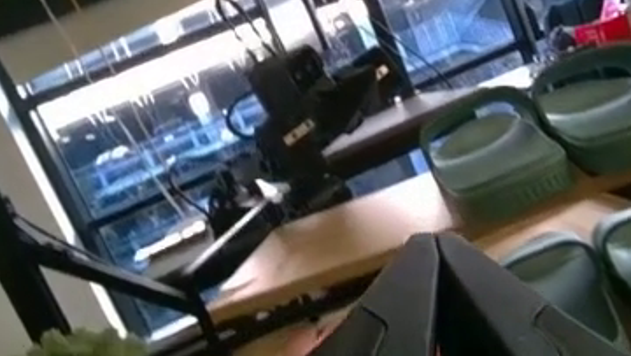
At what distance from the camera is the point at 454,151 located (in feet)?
1.61

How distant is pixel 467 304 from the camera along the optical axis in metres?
0.08

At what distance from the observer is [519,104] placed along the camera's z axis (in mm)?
475

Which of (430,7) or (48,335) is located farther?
(430,7)

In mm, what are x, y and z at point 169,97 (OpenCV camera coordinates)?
(-871, -491, 3564)

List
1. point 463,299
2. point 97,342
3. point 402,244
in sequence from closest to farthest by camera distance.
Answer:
point 463,299
point 402,244
point 97,342

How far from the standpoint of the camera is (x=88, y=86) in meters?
3.55

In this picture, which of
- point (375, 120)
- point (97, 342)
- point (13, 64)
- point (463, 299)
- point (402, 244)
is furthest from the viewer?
point (13, 64)

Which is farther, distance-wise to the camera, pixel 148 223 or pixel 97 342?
pixel 148 223

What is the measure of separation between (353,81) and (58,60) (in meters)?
3.32

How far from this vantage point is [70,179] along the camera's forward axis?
3613mm

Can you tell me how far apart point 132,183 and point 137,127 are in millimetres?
344

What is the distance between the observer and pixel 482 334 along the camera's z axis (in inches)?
2.79

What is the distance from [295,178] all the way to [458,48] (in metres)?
3.27

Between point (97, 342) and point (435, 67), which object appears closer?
point (97, 342)

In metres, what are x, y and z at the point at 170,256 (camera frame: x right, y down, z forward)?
(-0.268, 0.148, 1.119)

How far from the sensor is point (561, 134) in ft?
1.27

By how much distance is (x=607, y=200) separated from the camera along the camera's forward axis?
0.68 meters

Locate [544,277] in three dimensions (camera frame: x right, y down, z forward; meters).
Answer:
(0.198, 0.086, 0.474)

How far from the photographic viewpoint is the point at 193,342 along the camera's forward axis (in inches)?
32.43

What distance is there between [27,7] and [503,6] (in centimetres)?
292.9

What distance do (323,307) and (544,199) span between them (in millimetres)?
436

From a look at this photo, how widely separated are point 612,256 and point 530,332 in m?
0.46
